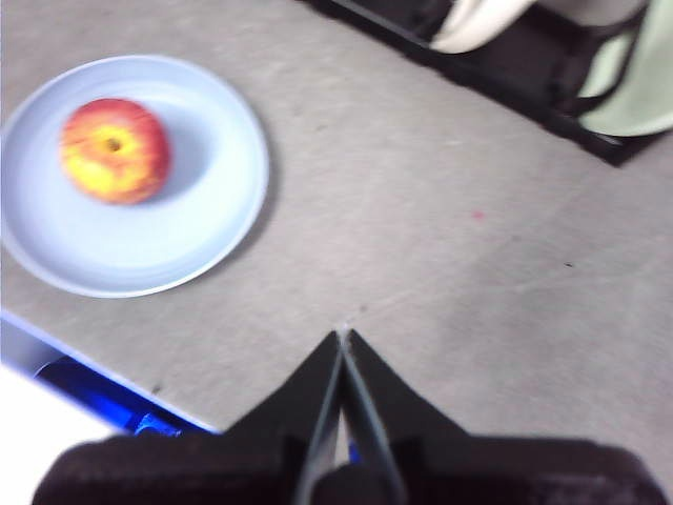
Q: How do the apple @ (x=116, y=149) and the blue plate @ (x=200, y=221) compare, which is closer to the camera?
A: the apple
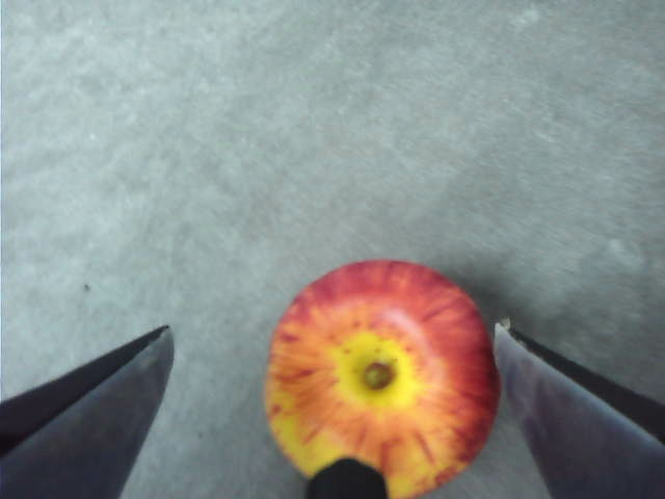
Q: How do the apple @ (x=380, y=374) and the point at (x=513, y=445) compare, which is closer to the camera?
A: the apple @ (x=380, y=374)
